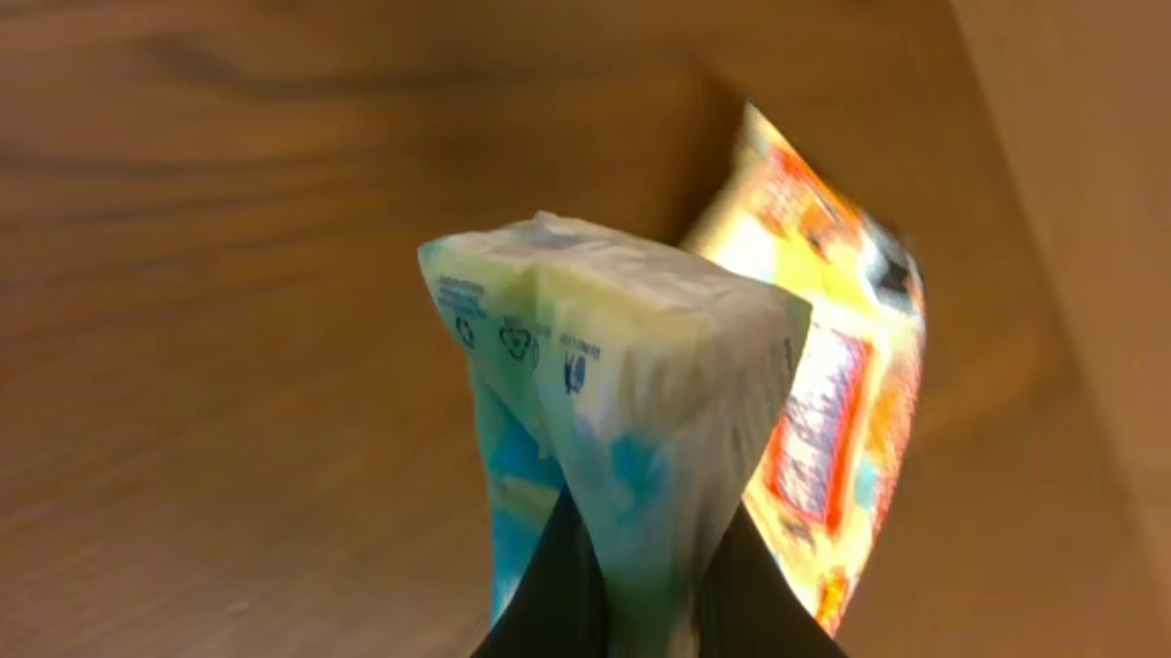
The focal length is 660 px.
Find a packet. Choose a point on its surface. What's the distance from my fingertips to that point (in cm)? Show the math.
Where the fingertips would meet: at (628, 532), depth ≈ 9.5 cm
Packet: at (782, 233), depth ≈ 25.7 cm
Ahead = object depth - fingertip depth = 25.7 - 9.5 = 16.2 cm
Right of the fingertips ≈ 6.0 cm
Down from the fingertips ≈ -5.8 cm
Distance = √(ahead² + right² + down²) = √(16.2² + 6.0² + (-5.8)²) = 18.2 cm
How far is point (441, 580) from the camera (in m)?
0.239
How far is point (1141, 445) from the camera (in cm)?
36.4
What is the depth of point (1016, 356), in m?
0.354
